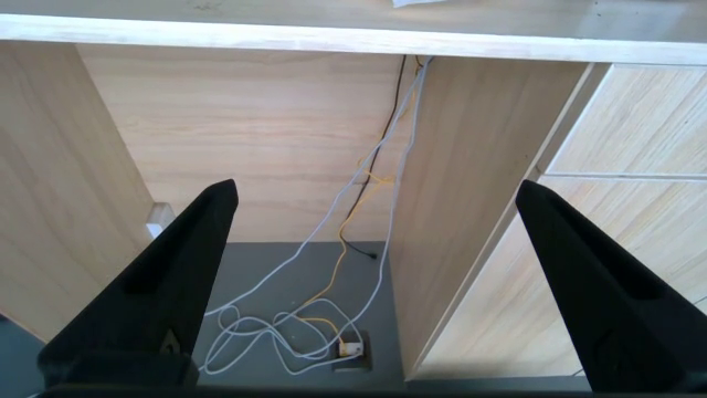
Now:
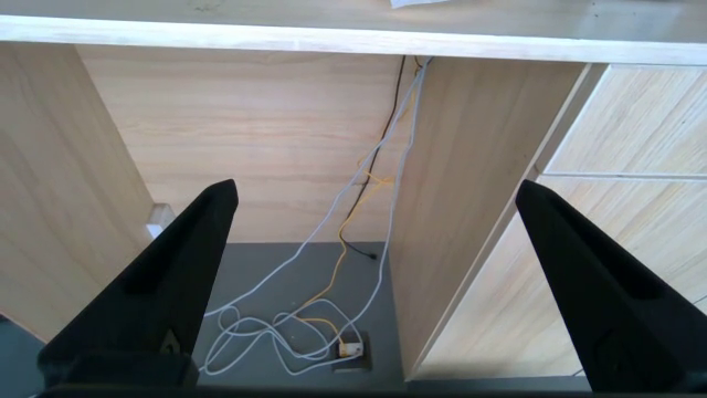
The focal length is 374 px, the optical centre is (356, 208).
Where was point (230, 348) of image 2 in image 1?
[230, 348]
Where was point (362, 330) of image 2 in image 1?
[362, 329]
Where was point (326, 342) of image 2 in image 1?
[326, 341]
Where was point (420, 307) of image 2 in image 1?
[420, 307]
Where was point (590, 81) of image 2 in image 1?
[593, 80]
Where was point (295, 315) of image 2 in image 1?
[295, 315]
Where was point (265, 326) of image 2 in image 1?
[265, 326]
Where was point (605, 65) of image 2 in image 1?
[608, 65]
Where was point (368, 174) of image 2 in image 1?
[368, 173]
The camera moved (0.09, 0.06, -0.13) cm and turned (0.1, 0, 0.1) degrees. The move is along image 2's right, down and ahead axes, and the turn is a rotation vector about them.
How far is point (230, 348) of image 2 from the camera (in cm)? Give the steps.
Match in image 1: (230, 348)
Lens distortion: small
Without the rotation = (230, 348) rotated by (-0.1, 0, -0.1) degrees = (230, 349)
Disparity in y = 349 - 348 = 1 px, too small to triangulate
Depth by eye ≈ 111.2 cm
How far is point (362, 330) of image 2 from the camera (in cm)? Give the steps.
Match in image 1: (362, 329)
Lens distortion: small
Without the rotation = (362, 329) rotated by (-0.1, 0, -0.1) degrees = (362, 330)
Disparity in x = 362 - 362 = 0 px, too small to triangulate
Depth by eye ≈ 115.8 cm
